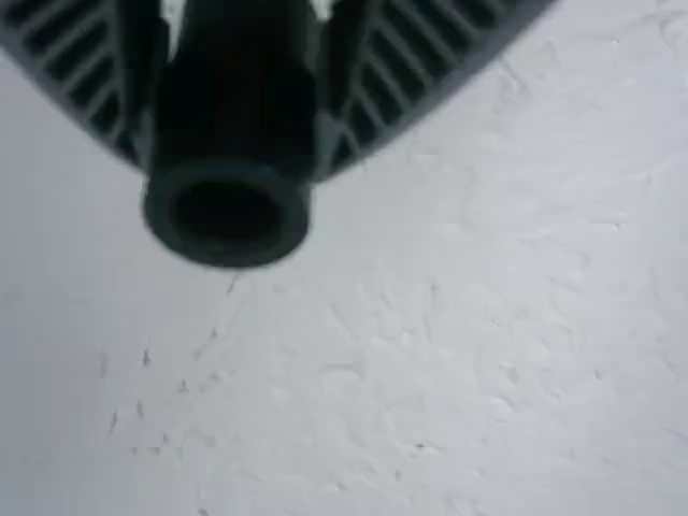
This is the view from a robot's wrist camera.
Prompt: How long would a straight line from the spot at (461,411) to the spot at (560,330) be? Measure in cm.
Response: About 5.8 centimetres.

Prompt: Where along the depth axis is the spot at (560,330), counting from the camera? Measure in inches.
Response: About 8.7 inches.

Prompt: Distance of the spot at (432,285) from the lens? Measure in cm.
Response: About 23.6 centimetres.

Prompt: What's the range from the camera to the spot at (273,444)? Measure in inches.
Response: About 9.3 inches.

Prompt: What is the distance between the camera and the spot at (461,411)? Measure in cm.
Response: About 22.3 centimetres.

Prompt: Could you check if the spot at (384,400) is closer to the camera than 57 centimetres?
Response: Yes.

